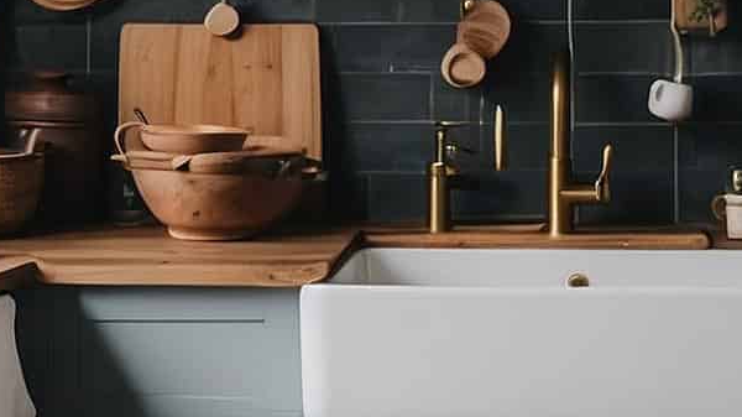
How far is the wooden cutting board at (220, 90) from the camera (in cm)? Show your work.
Endpoints: (117, 91), (322, 91)
Actual size ≈ 38.3 cm
Apparent size = 322 − 117 = 205 px
Focal length ≈ 1840 px
Depth = focal length × actual size ÷ apparent size = 1840 × 38.3 ÷ 205 = 343.8 cm
